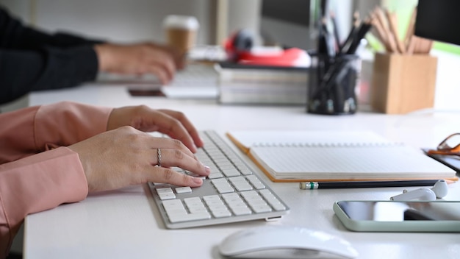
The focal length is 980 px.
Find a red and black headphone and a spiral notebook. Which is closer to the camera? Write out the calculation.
Red and black headphone: pixel (249, 57), depth ≈ 189.8 cm
Spiral notebook: pixel (335, 157), depth ≈ 113.3 cm
Depths: 113.3 < 189.8
Closer to the camera: spiral notebook
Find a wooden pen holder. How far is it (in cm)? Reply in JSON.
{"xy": [403, 82], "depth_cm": 147.7}
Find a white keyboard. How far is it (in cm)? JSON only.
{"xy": [217, 191], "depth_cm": 98.4}
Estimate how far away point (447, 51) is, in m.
1.661
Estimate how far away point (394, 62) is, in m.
1.465
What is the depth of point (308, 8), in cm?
153.4
